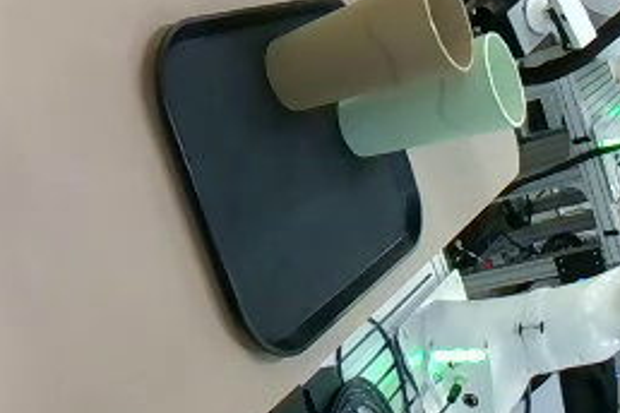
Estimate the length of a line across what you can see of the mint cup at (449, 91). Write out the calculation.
Real size ≈ 17.2 cm
Edge pixels: (337, 114), (518, 77)
Apparent size = sqrt((518 - 337)^2 + (114 - 77)^2) = 185 px
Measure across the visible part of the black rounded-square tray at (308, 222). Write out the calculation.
Real size ≈ 26.4 cm
Edge pixels: (236, 12), (345, 307)
Apparent size = sqrt((345 - 236)^2 + (307 - 12)^2) = 314 px
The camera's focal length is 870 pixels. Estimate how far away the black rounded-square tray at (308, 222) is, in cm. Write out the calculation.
Distance from the camera = focal length * real size / apparent size = 870 * 26.4 / 314 = 73.1 cm
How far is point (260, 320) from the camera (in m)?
0.64
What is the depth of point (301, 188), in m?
0.73
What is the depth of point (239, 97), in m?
0.69
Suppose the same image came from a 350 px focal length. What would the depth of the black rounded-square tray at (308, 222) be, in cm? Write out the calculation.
Distance from the camera = focal length * real size / apparent size = 350 * 26.4 / 314 = 29.4 cm
